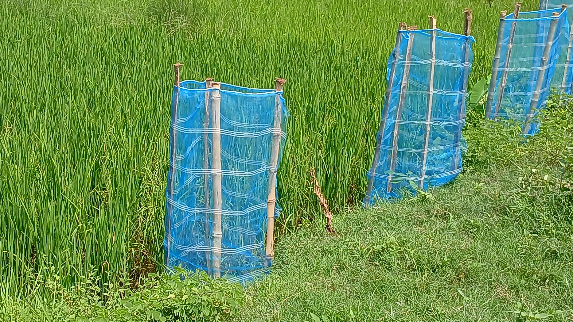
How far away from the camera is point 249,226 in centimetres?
400

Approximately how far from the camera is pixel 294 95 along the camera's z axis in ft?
18.1

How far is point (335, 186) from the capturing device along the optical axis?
526cm

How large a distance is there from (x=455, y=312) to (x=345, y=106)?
2.41 metres

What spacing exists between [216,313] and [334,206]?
1915 millimetres

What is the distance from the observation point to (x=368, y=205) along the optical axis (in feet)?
17.0

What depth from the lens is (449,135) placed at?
18.1 feet

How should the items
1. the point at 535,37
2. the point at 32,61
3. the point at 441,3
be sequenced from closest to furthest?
the point at 32,61, the point at 535,37, the point at 441,3

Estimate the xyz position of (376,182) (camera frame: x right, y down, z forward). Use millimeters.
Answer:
(605, 140, 5309)

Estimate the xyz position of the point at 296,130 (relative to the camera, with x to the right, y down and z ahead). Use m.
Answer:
(0.06, -0.20, 5.02)

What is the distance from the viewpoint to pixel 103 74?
569cm

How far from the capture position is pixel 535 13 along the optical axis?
7.30 meters

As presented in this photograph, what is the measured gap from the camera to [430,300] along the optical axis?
373 centimetres

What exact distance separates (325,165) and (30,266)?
7.51 feet

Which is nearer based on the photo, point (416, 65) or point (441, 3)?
point (416, 65)

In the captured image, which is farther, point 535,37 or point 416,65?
point 535,37

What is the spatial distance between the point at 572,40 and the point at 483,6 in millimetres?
4197

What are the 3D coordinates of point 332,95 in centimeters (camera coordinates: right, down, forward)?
(35, -50, 584)

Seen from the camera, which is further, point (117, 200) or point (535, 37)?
point (535, 37)

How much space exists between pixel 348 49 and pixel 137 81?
2830mm

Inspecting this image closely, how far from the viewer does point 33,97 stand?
190 inches

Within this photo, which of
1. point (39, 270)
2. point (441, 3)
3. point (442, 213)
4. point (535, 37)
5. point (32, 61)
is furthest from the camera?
point (441, 3)

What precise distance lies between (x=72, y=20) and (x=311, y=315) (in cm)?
552
